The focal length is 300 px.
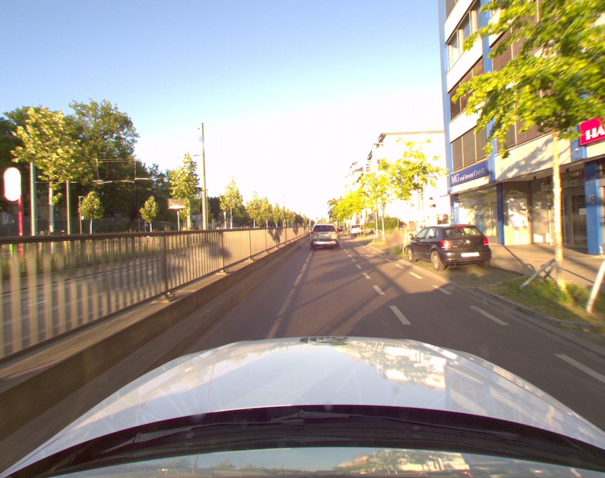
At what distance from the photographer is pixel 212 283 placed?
19.2ft

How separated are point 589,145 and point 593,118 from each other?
619 cm

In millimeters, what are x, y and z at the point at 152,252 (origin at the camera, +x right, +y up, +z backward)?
(-2054, -173, -4229)

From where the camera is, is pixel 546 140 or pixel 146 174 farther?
pixel 146 174

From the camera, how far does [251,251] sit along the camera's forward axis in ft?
31.3

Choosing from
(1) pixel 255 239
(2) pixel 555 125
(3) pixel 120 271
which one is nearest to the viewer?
(3) pixel 120 271

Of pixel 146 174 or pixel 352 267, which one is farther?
pixel 146 174

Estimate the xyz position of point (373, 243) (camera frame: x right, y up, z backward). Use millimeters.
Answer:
(5526, -359, -22931)

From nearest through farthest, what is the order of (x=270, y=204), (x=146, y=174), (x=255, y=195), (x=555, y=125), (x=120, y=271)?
(x=120, y=271)
(x=555, y=125)
(x=255, y=195)
(x=270, y=204)
(x=146, y=174)

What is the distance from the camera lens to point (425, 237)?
10.1 metres

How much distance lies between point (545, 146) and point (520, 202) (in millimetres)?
4052

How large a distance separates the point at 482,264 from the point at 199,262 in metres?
8.35

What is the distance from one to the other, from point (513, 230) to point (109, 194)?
181 ft

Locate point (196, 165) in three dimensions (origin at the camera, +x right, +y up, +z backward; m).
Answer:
(-7.26, 5.04, -20.72)

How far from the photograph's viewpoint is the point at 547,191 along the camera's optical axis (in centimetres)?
1280

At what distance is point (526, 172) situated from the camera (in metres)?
11.7

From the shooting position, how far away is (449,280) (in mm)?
7764

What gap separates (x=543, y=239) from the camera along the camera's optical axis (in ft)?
45.9

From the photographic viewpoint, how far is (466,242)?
877cm

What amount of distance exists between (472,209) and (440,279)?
12576 mm

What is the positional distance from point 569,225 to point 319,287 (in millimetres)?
14376

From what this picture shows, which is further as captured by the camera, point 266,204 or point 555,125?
point 266,204

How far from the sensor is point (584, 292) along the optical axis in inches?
191
